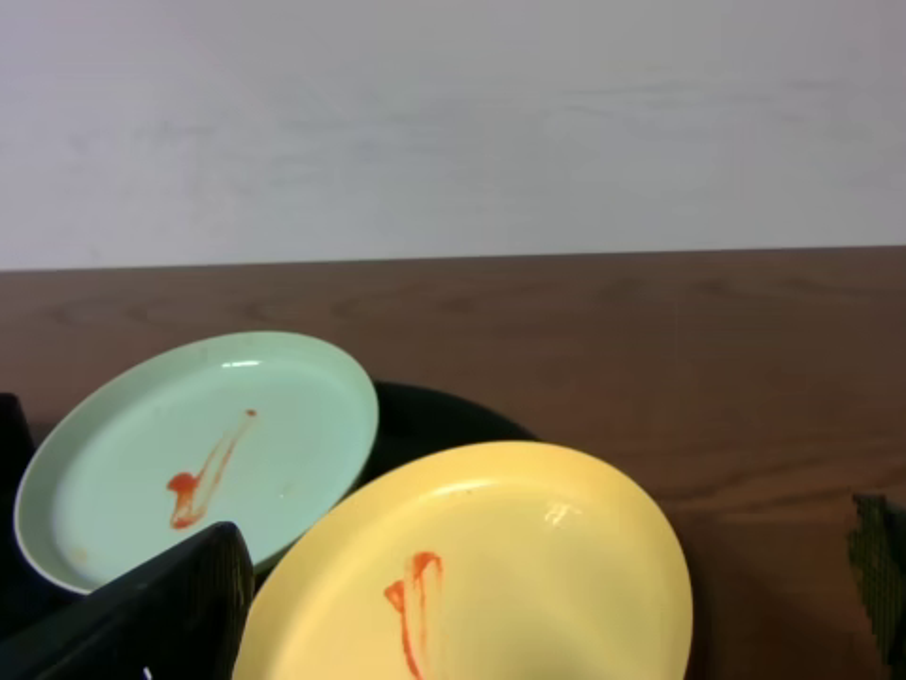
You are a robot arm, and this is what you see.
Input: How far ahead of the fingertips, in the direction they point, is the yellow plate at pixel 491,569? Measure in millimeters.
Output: 132 millimeters
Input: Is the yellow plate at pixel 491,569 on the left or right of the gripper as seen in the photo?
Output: left
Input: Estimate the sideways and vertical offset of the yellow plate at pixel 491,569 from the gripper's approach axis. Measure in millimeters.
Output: left 20 millimeters, down 135 millimeters
